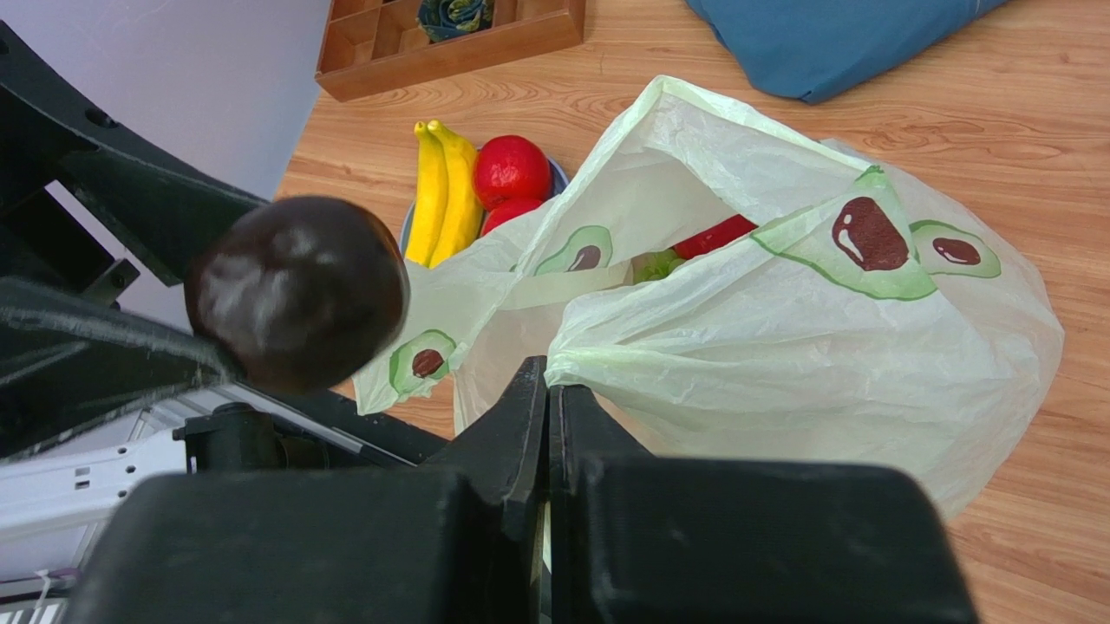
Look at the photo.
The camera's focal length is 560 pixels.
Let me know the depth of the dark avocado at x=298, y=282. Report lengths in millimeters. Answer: approximately 157 millimeters
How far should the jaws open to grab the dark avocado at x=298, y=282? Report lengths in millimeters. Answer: approximately 57 millimeters
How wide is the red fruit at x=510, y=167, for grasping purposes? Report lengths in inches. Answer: approximately 2.9 inches
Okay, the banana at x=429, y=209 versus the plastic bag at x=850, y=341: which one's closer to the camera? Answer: the plastic bag
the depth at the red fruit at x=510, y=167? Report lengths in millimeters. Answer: approximately 516 millimeters
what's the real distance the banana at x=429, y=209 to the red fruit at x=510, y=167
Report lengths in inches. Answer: approximately 4.3 inches
